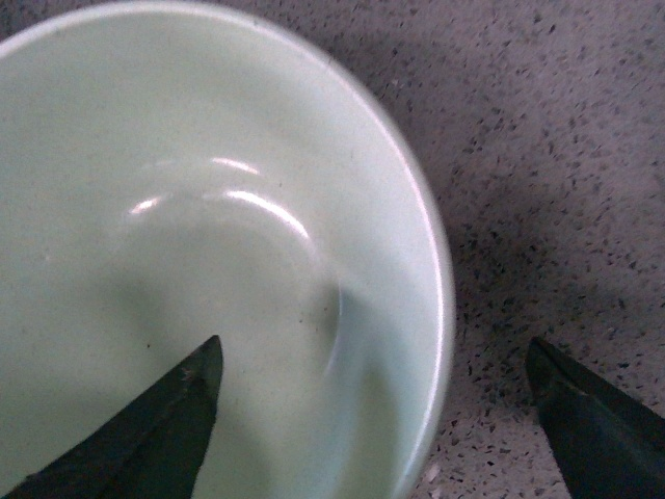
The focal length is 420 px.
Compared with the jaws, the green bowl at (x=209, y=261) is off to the left.
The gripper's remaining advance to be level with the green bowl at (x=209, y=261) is 43 mm.
